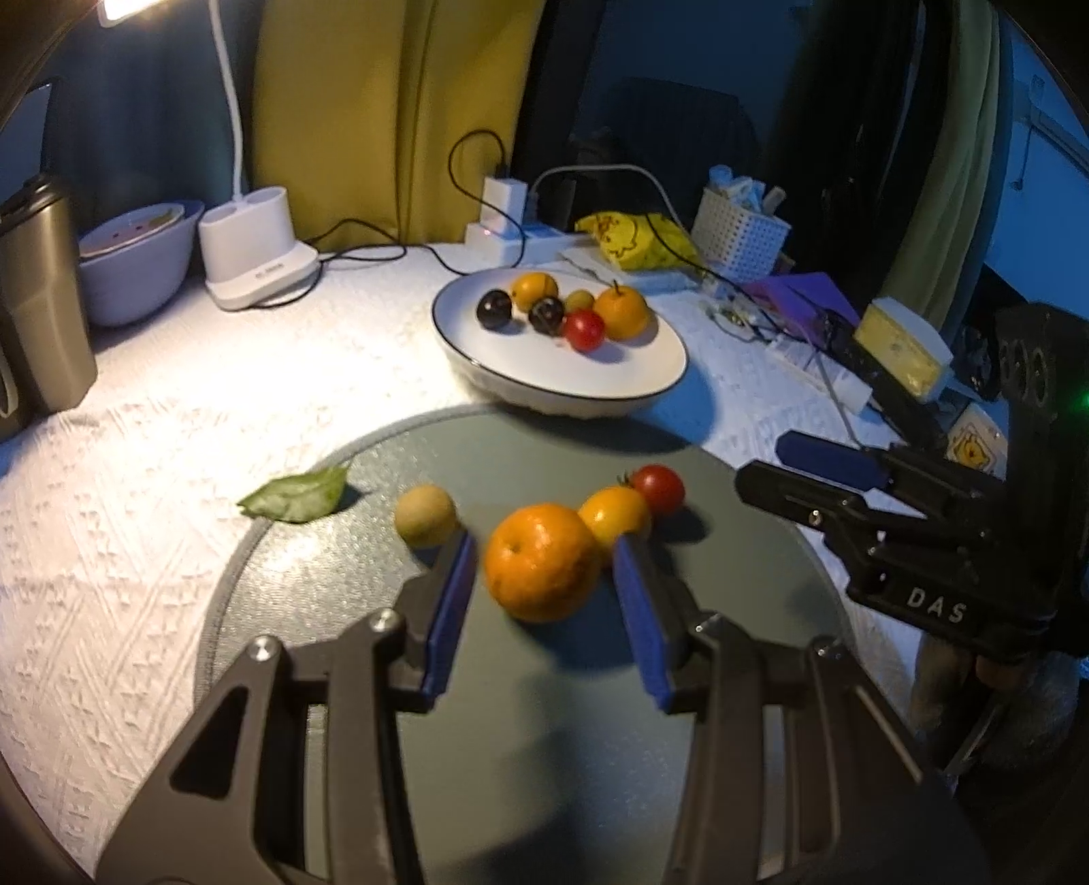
Q1. Let me know whether the smaller orange fruit located at (x=542, y=557) exceeds 2 centimeters in width.
[A] Yes
[B] No
A1. A

Q2. Can you measure the green leaf located at (x=307, y=495) to the smaller orange fruit located at (x=542, y=557)?
[A] 19.1 centimeters
[B] 11.2 centimeters
A2. B

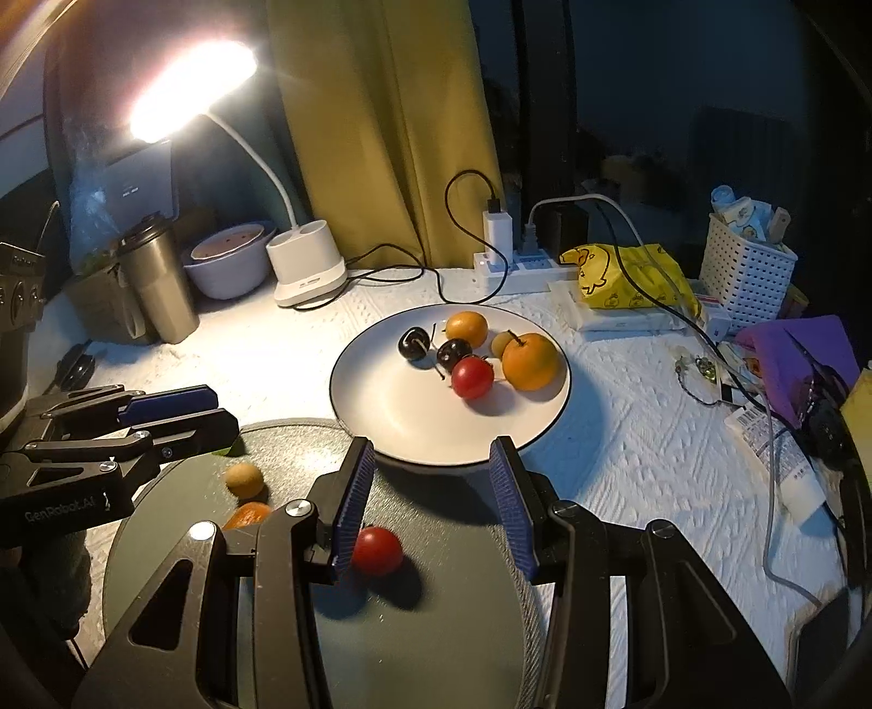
Q3. Let me know whether the small orange fruit located at (x=531, y=358) exceeds 2 centimeters in width.
[A] Yes
[B] No
A3. A

Q4. Can you measure the white plate located at (x=386, y=400) to the red cherry tomato located at (x=376, y=554)?
[A] 23.7 centimeters
[B] 12.9 centimeters
A4. B

